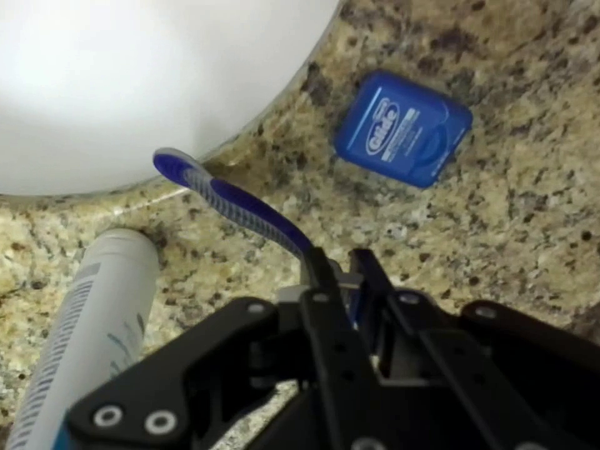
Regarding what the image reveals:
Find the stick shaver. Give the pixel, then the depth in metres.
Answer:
[255,215], 0.180 metres

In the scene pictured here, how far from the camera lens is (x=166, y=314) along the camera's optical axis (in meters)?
0.256

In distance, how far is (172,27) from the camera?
0.644 ft

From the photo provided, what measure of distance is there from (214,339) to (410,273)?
6.96 inches

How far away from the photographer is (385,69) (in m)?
0.206

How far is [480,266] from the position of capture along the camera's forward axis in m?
0.265

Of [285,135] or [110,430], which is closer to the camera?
[110,430]

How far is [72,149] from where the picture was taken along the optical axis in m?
0.219

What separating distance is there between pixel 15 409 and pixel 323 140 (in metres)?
0.257

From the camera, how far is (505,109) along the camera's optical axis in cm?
22.2

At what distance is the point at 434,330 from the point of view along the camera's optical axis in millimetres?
107

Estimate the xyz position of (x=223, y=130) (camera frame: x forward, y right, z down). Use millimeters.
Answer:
(222, -38, -46)

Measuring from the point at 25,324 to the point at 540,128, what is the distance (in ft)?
0.945

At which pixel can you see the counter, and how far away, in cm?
(223, 271), 24.6 cm

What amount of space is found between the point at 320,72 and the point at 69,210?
0.456 feet

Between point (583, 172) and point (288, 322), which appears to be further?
point (583, 172)

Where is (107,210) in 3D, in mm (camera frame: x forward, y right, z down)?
(222, -96, -7)

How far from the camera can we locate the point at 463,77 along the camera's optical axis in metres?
0.212
